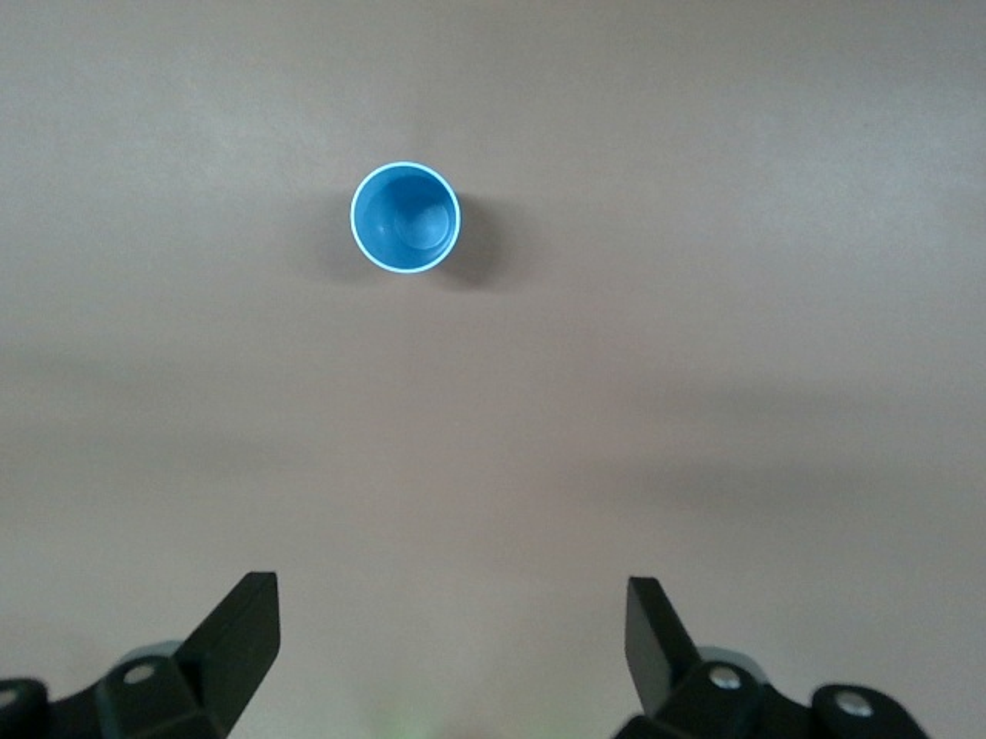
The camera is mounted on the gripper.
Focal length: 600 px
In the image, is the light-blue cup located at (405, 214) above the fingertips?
Yes.
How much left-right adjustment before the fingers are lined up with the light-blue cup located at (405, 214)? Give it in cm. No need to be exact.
Estimate: 7cm to the left.
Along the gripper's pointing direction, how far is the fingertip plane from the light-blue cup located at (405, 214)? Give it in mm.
The light-blue cup located at (405, 214): 388mm.
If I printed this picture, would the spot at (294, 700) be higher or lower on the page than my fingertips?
The spot at (294, 700) is lower in the picture.
